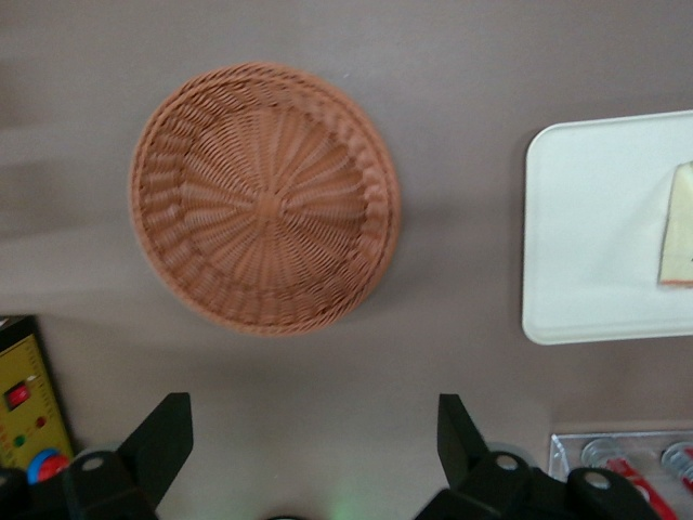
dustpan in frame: No
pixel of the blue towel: Blue towel not visible
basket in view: Yes
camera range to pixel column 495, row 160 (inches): 18.6
